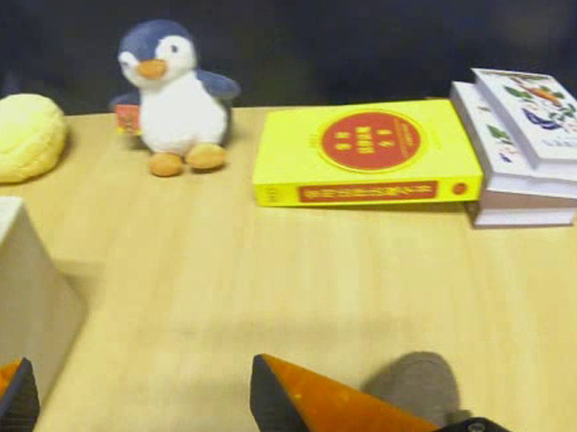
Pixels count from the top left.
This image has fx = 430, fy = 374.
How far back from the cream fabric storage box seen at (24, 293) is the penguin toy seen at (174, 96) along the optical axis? 23.6 centimetres
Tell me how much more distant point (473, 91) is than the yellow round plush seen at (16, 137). 10.7 centimetres
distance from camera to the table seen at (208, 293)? 42.5 centimetres
